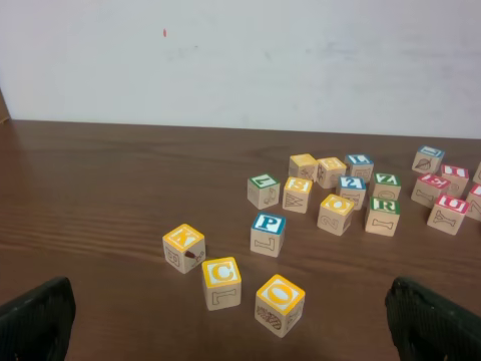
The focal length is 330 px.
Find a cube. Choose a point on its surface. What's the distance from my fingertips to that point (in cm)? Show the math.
Where the fingertips would meet: pixel (224, 296), depth ≈ 9.5 cm
Cube: pixel (280, 301), depth ≈ 25.2 cm
Forward = object depth - fingertip depth = 25.2 - 9.5 = 15.7 cm
Right of the fingertips ≈ 4.2 cm
Down from the fingertips ≈ 6.0 cm
Distance = √(forward² + right² + down²) = √(15.7² + 4.2² + 6.0²) = 17.3 cm
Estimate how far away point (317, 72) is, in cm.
55.6
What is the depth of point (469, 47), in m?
0.508
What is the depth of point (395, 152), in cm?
53.3
